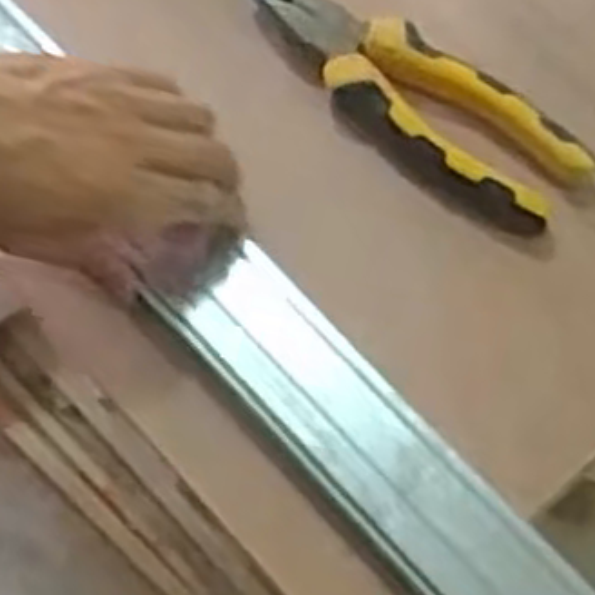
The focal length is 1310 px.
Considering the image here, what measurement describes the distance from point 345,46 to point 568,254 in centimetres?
14.9

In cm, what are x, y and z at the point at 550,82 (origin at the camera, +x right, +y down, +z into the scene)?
(12.5, -10.6, 65.0)

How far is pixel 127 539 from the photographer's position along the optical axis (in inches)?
51.47

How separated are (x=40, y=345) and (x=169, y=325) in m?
0.843

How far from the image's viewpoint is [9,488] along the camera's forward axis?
134.4 centimetres

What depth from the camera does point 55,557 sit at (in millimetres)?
1311

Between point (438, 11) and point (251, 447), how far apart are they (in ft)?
0.832

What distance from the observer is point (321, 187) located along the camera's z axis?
70.9 centimetres

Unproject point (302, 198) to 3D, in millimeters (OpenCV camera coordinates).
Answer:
(3, -53, 714)

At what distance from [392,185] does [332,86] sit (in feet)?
0.251

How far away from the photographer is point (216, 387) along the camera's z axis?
0.580m

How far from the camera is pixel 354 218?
27.60 inches

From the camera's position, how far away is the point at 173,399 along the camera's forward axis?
589mm

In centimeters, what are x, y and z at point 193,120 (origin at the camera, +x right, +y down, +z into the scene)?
(-4.4, -7.6, 57.5)

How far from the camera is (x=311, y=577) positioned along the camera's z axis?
547mm

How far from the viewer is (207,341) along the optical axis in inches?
22.79
